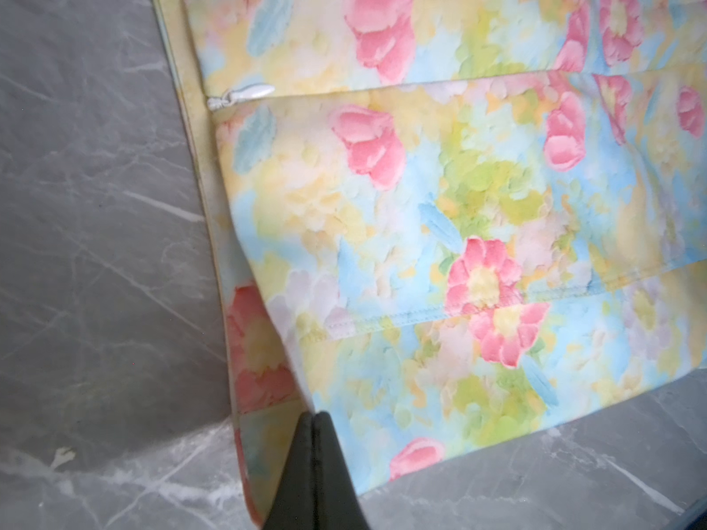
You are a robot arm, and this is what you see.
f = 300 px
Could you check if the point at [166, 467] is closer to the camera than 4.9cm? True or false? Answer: False
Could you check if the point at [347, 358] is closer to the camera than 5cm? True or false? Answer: False
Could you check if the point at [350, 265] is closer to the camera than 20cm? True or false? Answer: True
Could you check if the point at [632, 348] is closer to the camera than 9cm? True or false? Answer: False
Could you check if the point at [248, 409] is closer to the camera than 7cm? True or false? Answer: False
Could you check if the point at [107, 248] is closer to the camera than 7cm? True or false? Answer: False
